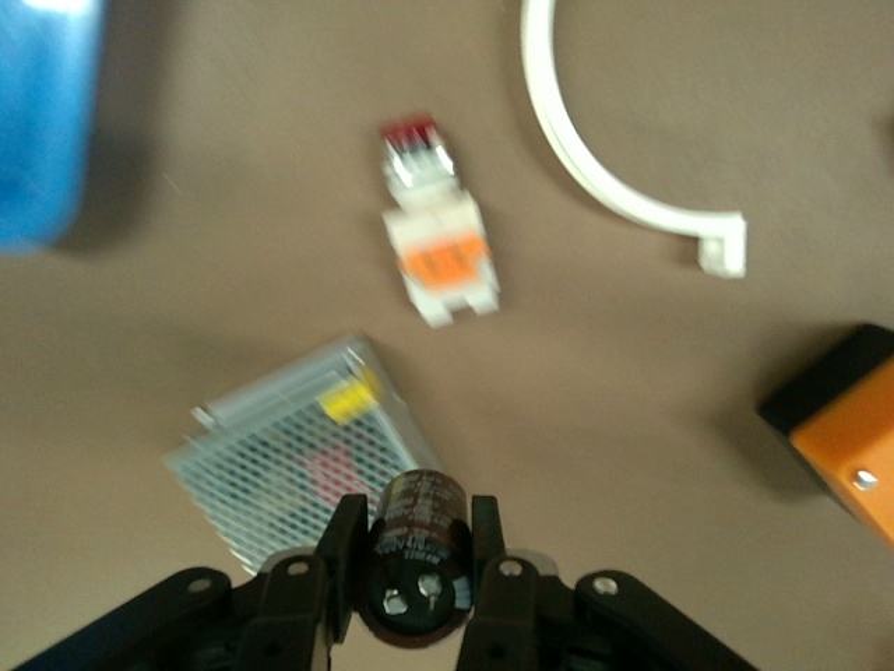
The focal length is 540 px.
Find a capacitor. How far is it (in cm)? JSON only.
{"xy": [416, 538], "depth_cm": 13.2}
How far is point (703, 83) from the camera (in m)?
0.228
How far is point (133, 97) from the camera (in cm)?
22.3
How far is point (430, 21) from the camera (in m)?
0.219
